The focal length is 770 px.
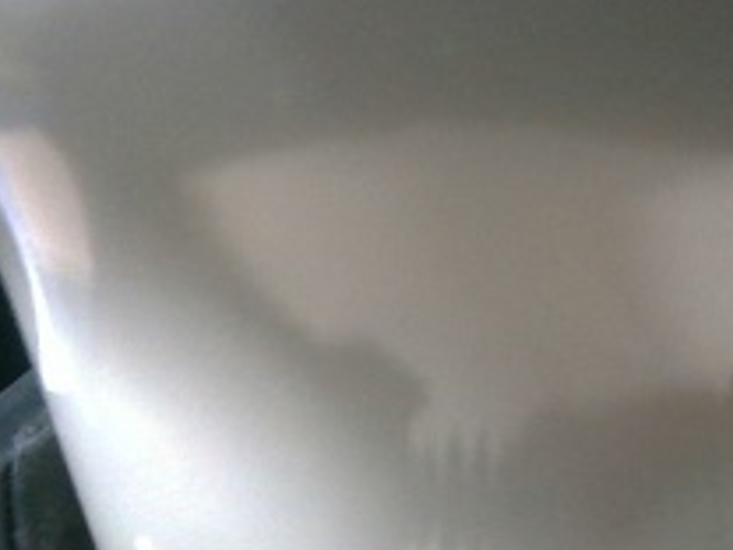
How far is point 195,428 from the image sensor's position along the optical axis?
64 millimetres

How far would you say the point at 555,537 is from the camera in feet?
0.198

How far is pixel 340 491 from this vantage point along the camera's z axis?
0.062 meters

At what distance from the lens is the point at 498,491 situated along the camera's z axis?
60 millimetres

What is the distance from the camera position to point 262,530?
0.209 feet

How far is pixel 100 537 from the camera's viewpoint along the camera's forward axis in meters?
0.074

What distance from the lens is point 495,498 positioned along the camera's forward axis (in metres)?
0.060

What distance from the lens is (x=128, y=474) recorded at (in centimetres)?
6.8

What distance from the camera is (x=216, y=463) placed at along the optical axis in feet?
0.210
